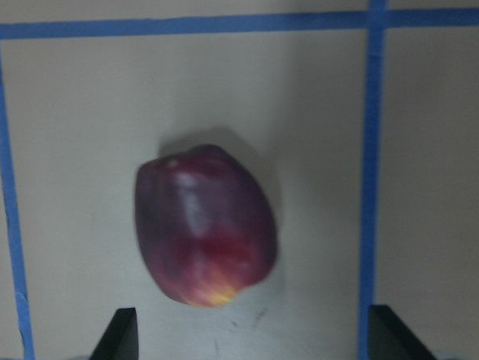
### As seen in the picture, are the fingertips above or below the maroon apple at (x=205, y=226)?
below

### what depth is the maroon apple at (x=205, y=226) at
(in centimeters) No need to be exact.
about 20 centimeters

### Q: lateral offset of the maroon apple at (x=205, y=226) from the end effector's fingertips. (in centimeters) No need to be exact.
left by 2 centimeters

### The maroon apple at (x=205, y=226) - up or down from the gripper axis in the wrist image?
up

